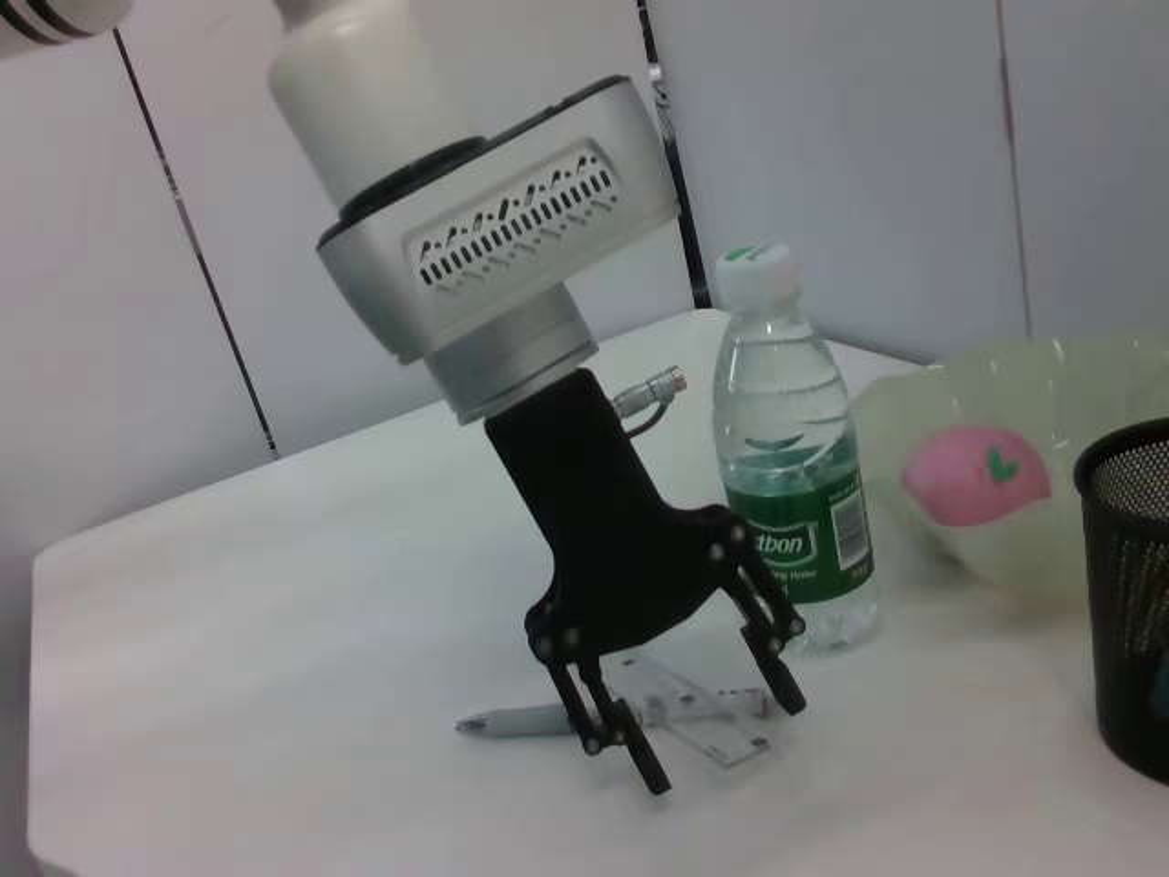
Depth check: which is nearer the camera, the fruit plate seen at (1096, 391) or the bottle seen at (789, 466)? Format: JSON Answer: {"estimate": "bottle"}
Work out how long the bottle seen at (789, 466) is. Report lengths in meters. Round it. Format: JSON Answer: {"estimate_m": 0.18}
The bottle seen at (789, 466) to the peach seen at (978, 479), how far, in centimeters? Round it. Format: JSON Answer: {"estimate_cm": 11}
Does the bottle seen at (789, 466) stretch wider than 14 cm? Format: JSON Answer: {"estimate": false}
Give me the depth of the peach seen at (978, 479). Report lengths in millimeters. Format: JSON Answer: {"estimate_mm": 508}
